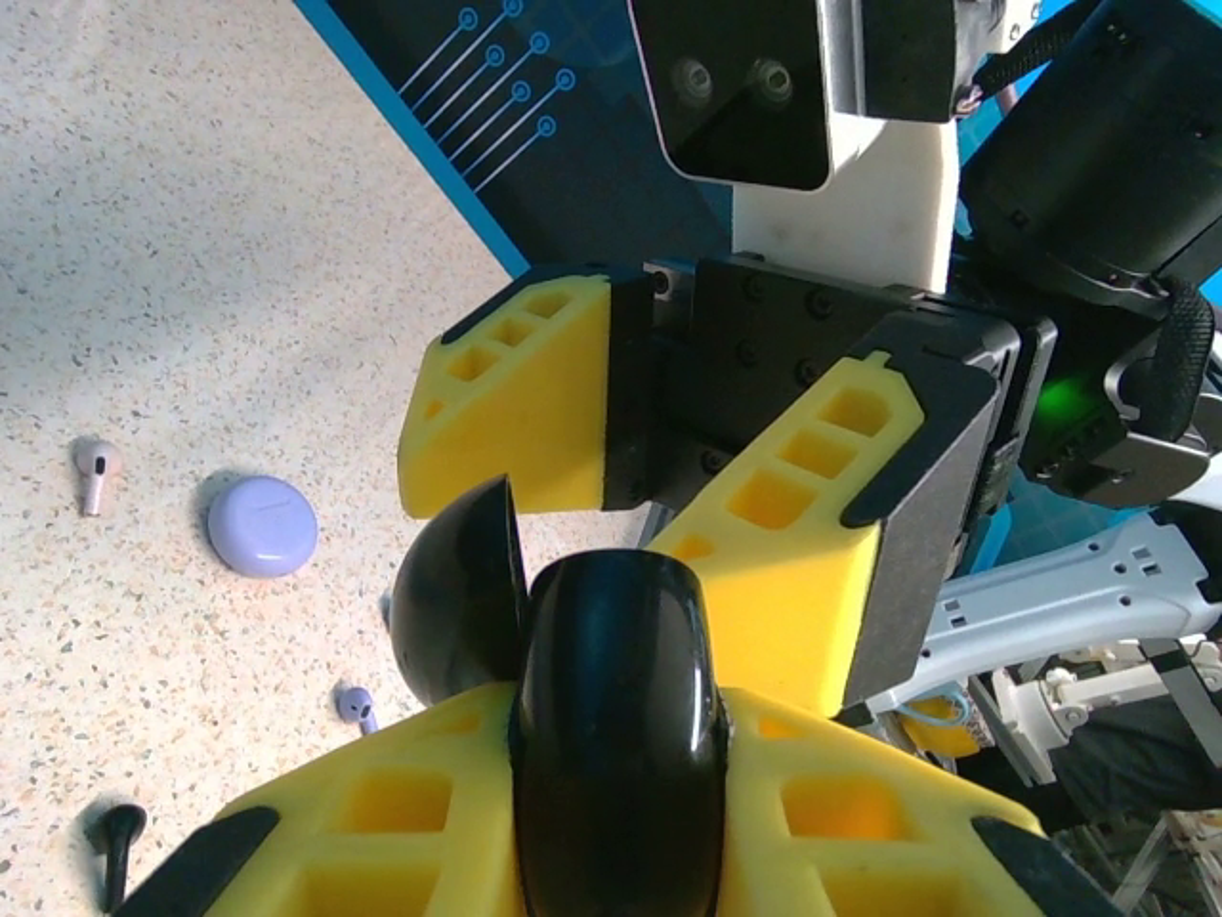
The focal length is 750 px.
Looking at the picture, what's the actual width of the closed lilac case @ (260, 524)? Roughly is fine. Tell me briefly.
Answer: Something like 5 centimeters.
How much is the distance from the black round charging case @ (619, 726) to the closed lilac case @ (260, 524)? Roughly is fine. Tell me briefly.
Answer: It's about 31 centimeters.
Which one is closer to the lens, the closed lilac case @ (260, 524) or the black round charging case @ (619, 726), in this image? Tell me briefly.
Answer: That's the black round charging case.
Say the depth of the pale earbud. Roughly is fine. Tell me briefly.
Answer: Maybe 30 centimeters.
